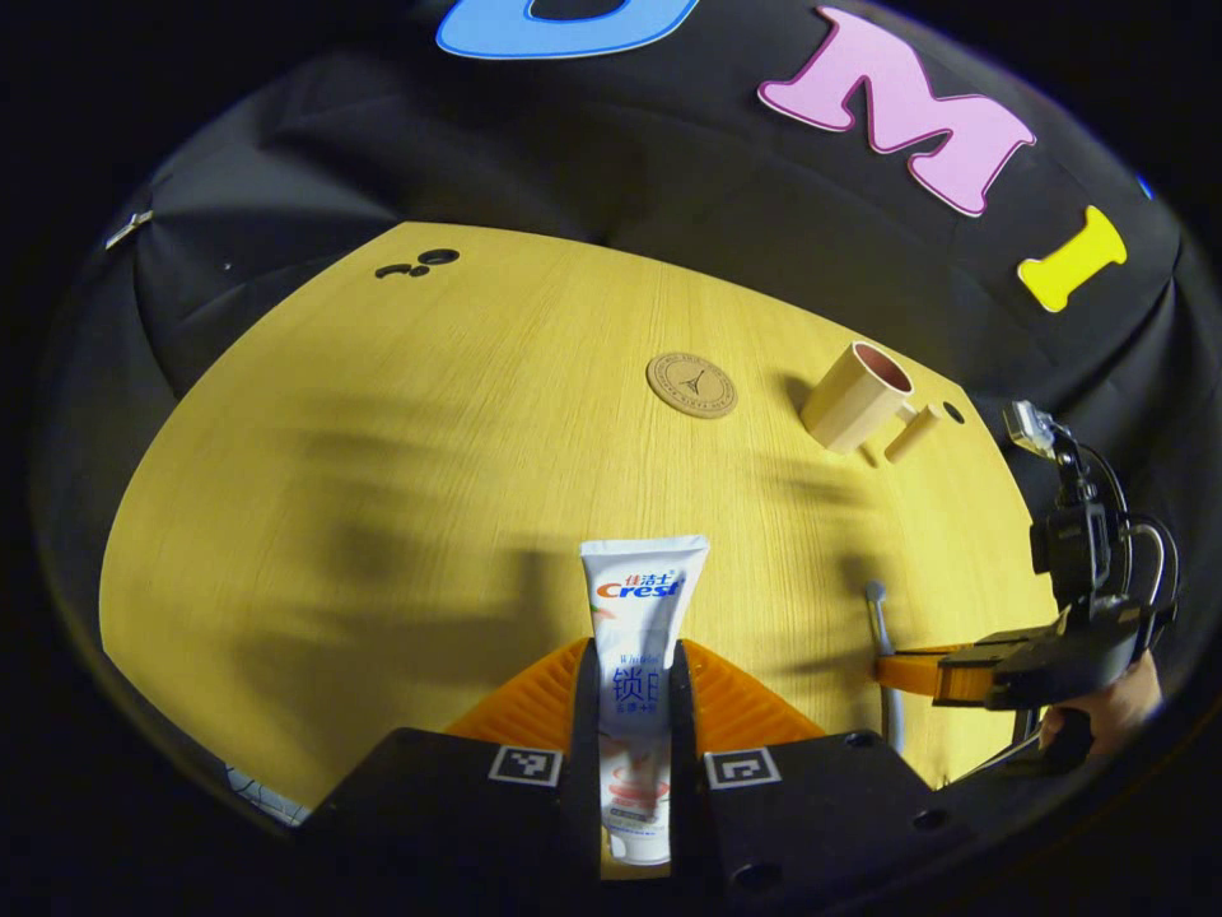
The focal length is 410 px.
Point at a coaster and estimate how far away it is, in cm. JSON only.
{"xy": [691, 383], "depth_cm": 37.2}
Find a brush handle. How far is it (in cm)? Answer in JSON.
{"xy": [878, 624], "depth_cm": 26.6}
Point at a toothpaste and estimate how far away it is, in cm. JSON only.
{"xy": [642, 624], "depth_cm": 12.9}
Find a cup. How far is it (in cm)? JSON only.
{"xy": [861, 396], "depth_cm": 32.4}
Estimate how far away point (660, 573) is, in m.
0.127
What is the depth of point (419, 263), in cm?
37.2
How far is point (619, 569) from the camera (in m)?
0.125
